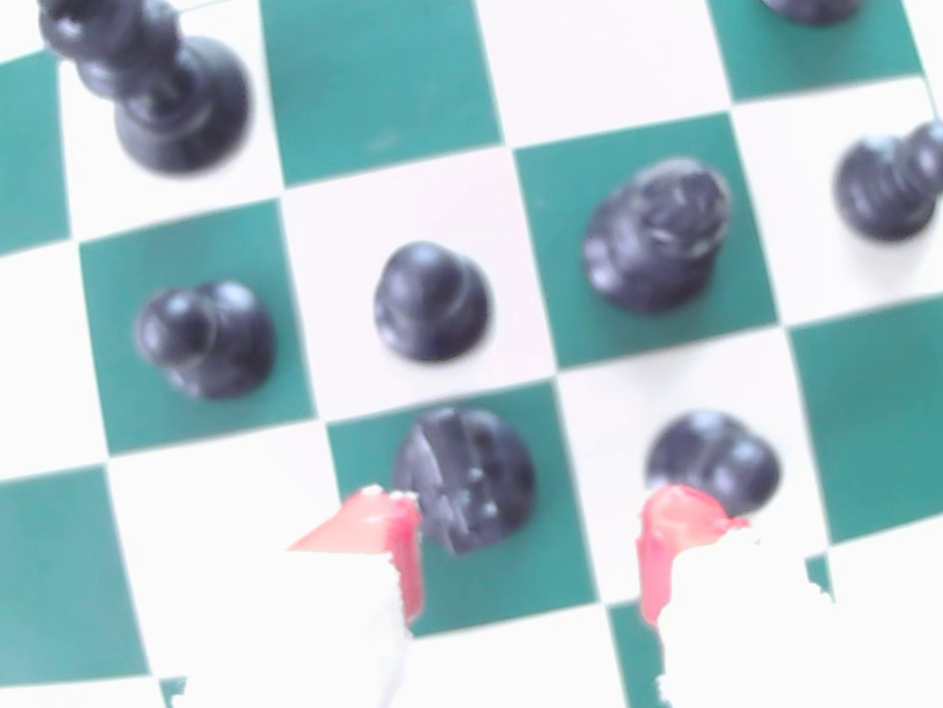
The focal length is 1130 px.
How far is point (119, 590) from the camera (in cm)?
16.9
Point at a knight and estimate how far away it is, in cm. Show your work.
Pixel: (465, 474)
Edge pixels: (430, 409), (500, 541)
Size in pixels = √((500 - 430)² + (541 - 409)²) = 149 px
Actual size ≈ 2.0 cm
Depth = focal length × actual size / size in pixels = 1130 × 2.0 / 149 = 15.2 cm
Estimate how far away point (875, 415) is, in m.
0.178
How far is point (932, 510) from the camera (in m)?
0.176
